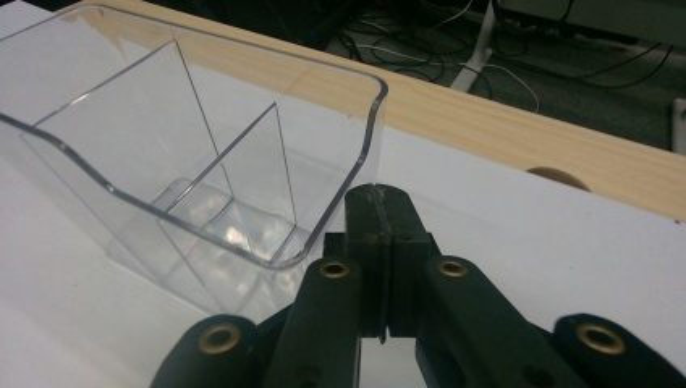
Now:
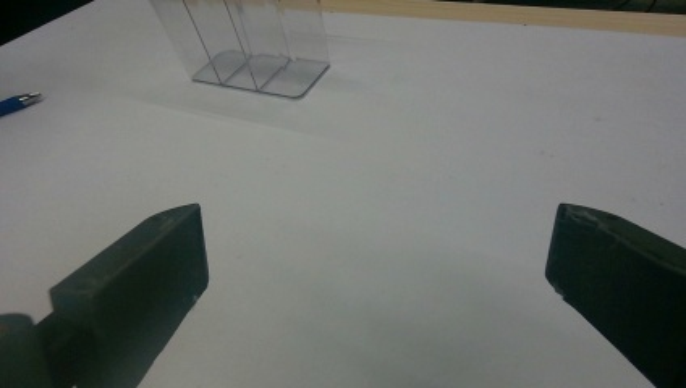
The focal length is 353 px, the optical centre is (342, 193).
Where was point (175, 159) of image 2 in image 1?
out of view
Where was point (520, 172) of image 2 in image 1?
out of view
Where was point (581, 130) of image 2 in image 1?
out of view
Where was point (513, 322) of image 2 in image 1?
out of view
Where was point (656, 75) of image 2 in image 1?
out of view
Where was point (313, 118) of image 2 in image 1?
out of view
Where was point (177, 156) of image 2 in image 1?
out of view
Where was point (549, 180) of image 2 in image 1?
out of view
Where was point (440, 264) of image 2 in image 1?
out of view
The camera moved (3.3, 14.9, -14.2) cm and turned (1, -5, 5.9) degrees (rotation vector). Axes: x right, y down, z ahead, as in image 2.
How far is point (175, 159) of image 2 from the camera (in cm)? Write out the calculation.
Match in image 1: out of view, so can't triangulate
Depth by eye ≈ 26.0 cm
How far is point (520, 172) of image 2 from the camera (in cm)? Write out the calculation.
Match in image 1: out of view, so can't triangulate
Depth by eye ≈ 21.0 cm
